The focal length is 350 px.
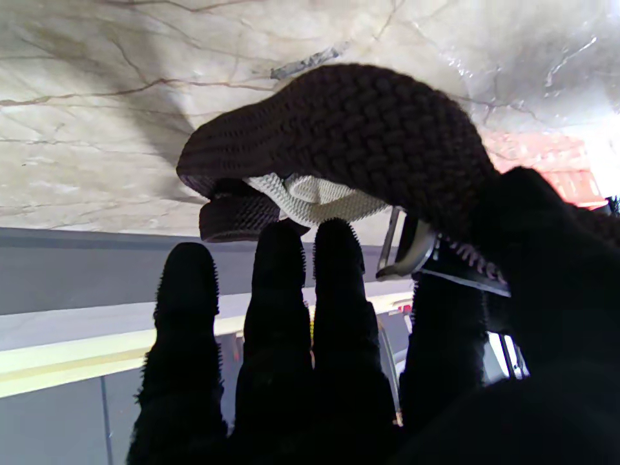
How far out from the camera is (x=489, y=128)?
0.305 metres

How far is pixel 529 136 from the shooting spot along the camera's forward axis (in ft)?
1.098

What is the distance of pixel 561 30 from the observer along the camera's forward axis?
0.630ft

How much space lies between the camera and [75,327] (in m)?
0.364

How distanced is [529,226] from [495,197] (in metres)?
0.012

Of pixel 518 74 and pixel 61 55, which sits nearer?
pixel 61 55

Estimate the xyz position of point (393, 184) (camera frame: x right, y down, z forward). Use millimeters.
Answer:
(20, -12, 83)

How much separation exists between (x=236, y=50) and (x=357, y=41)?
0.062m

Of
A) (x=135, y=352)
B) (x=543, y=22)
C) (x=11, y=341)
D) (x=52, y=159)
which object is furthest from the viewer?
(x=135, y=352)

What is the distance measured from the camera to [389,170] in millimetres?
83

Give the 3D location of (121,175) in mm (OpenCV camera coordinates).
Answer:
(-148, -45, 290)

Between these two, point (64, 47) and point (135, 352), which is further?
point (135, 352)

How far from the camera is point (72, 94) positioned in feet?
0.632

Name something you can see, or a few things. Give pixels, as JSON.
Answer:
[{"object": "metal buckle", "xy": [413, 252]}]

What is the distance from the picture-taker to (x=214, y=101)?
214mm

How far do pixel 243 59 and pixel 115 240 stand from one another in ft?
1.071

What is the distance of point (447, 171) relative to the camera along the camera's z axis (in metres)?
0.080

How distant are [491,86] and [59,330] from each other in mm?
433
